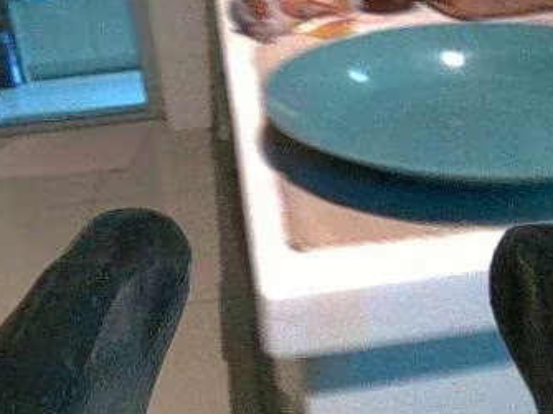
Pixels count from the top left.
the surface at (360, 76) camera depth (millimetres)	423
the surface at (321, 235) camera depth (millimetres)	299
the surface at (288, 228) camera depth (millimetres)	308
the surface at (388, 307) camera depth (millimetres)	270
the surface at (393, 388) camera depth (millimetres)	312
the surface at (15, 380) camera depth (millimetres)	64
